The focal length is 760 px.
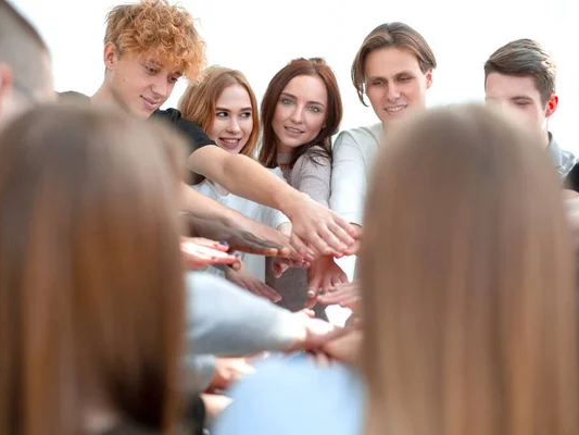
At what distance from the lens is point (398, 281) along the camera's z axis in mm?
642

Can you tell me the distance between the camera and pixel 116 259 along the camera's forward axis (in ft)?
2.00

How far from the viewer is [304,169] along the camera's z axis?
235 cm

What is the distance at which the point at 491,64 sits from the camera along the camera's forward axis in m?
2.26

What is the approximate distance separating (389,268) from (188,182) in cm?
177

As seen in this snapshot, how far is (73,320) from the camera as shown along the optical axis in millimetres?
604

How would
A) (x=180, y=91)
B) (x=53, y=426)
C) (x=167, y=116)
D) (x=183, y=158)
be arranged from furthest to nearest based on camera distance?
(x=180, y=91)
(x=167, y=116)
(x=183, y=158)
(x=53, y=426)

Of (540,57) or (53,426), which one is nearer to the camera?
(53,426)

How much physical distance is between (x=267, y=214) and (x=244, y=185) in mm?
321

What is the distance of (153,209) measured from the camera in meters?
0.63

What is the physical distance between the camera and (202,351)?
0.88 meters

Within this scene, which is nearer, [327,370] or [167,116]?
[327,370]

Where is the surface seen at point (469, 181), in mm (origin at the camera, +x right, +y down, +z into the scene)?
(151, -30, 638)

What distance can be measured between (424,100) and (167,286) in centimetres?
196

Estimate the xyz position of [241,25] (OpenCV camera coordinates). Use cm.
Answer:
(-23, -92, 362)

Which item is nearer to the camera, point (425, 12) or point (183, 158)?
point (183, 158)

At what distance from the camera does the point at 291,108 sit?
2516mm

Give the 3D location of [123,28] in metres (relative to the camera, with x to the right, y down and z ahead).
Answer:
(-0.49, -0.55, 2.22)

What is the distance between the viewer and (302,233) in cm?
188

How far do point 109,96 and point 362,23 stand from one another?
1.84 metres

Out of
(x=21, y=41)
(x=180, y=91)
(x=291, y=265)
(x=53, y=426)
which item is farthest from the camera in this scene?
(x=180, y=91)

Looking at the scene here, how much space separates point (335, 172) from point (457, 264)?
1.66 meters

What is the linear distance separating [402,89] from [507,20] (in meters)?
1.58
